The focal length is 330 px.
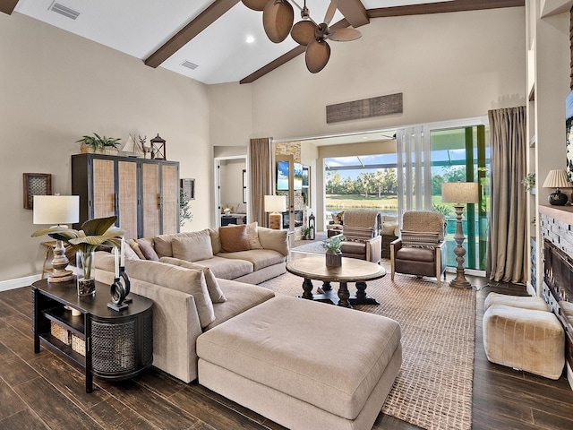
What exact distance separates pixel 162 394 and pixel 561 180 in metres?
3.62

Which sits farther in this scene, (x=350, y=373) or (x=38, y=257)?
(x=38, y=257)

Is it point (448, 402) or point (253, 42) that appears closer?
point (448, 402)

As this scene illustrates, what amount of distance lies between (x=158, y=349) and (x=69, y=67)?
504cm

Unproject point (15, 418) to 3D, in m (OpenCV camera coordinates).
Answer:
(-1.58, 1.19, 1.91)

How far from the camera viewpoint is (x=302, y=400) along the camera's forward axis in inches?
67.1

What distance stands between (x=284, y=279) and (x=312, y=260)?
1.02 m

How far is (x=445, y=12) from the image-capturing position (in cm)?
515

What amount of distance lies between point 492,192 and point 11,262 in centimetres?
709

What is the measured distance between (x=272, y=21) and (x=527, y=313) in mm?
3086

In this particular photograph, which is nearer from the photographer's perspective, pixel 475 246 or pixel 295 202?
pixel 475 246

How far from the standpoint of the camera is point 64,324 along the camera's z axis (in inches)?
93.8

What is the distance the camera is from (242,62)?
6770 mm

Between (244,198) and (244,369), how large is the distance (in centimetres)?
858

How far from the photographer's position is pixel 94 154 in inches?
194

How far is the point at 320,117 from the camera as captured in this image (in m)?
6.54

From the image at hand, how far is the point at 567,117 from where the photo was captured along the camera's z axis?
2.68 meters

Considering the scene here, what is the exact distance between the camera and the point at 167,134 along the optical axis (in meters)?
6.73

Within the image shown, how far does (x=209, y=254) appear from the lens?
452cm

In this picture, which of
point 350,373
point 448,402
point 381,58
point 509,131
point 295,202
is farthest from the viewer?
point 295,202

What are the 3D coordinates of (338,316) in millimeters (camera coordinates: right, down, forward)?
(369, 715, 2295)

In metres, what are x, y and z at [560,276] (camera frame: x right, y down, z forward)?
(2.10, 0.47, 2.50)

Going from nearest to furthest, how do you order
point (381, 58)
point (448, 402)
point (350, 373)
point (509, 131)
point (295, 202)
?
point (350, 373) → point (448, 402) → point (509, 131) → point (381, 58) → point (295, 202)
